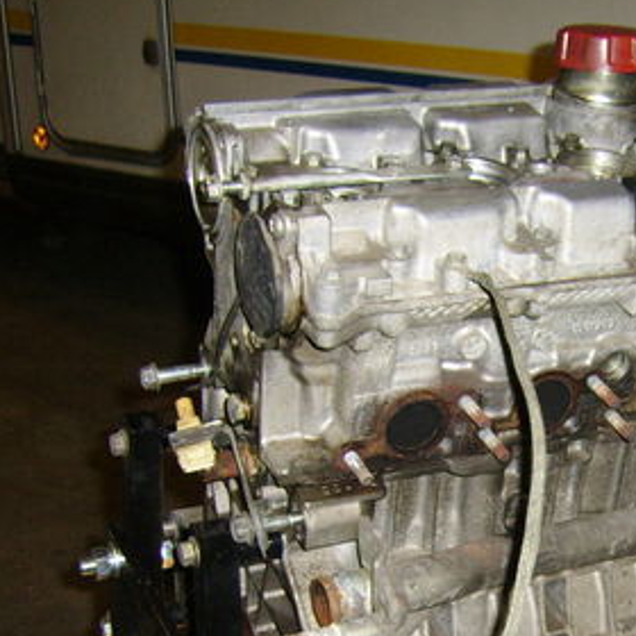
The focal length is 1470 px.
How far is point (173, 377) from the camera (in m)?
0.927
